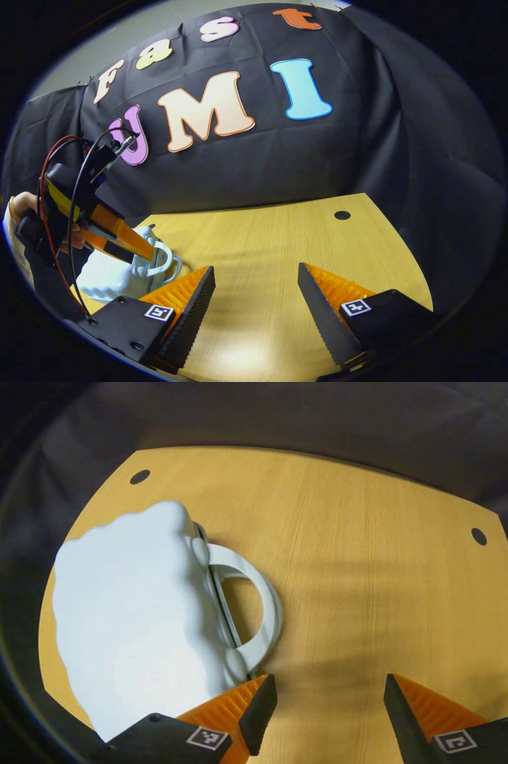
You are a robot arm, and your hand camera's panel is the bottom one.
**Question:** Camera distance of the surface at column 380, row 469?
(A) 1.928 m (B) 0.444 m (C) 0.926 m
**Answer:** (B)

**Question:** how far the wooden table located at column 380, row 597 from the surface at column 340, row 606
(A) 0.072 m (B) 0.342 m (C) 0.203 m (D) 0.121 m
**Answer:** (A)

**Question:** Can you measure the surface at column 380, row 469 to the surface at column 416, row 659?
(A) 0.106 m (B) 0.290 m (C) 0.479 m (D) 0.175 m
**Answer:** (C)

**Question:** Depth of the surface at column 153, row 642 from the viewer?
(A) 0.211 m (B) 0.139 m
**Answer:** (A)

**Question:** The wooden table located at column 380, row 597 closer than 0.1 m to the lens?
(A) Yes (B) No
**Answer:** (B)

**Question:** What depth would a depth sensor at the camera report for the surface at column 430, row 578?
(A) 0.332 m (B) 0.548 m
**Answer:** (A)

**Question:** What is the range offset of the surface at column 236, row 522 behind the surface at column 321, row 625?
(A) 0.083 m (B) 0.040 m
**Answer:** (A)

